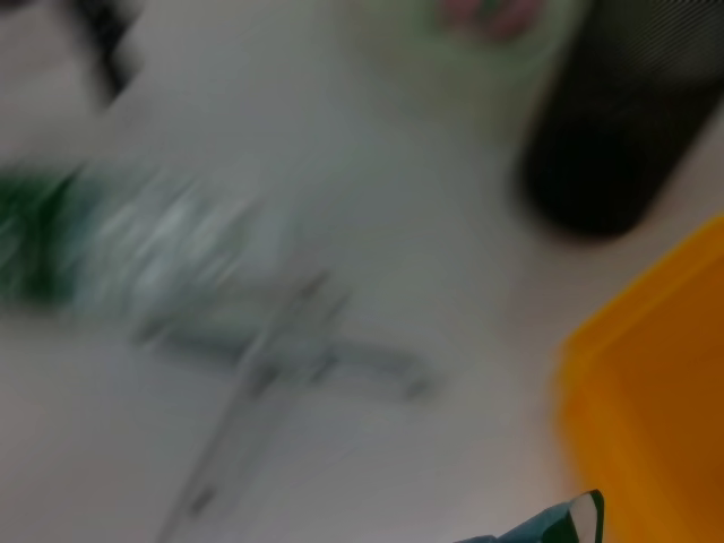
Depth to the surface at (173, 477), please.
30.8cm
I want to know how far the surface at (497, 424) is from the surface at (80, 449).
19.3cm
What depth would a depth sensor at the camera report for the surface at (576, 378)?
28.1cm
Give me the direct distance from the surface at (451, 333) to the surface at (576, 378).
8.6cm
